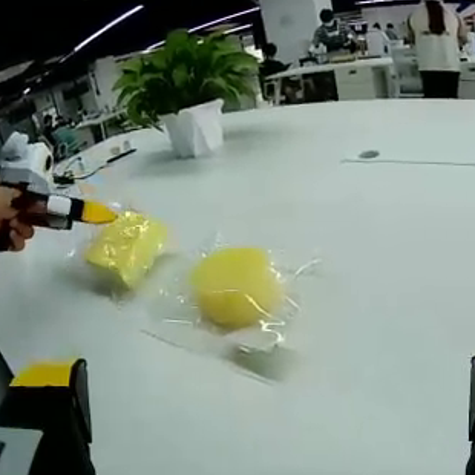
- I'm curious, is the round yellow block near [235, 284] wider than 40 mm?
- yes
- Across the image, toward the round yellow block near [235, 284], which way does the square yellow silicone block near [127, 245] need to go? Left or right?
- right
